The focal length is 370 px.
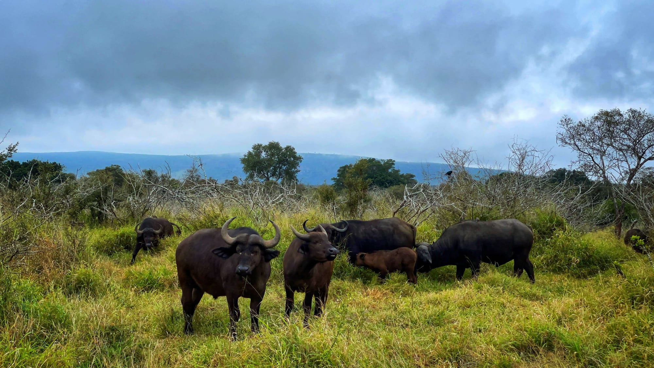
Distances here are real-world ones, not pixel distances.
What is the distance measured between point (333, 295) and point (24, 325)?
172 inches

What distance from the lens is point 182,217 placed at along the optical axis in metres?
12.1

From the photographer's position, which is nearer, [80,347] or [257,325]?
[80,347]

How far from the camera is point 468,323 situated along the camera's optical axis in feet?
14.0

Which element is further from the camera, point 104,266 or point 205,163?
point 205,163

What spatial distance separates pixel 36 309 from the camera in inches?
163

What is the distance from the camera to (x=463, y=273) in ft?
26.3

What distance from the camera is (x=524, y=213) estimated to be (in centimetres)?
990

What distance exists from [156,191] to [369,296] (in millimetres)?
10012

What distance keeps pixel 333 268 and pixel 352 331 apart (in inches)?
154

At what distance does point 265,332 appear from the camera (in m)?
3.96

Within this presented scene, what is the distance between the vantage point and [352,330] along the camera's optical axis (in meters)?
4.10

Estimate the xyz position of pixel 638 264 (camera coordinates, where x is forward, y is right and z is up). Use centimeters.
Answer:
(496, 422, -109)

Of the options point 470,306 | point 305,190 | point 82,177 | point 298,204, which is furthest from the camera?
point 305,190

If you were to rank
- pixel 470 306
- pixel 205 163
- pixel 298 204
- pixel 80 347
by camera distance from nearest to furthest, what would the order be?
pixel 80 347 → pixel 470 306 → pixel 205 163 → pixel 298 204

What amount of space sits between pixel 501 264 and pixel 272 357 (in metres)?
6.57

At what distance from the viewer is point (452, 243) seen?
26.0 ft

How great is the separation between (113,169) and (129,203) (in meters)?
13.6

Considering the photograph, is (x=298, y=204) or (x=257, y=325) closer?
(x=257, y=325)

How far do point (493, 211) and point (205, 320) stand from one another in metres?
8.02

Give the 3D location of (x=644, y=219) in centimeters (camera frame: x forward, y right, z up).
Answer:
(772, 668, -75)

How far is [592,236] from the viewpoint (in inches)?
400

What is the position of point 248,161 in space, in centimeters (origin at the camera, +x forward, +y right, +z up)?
(3497, -749, 212)
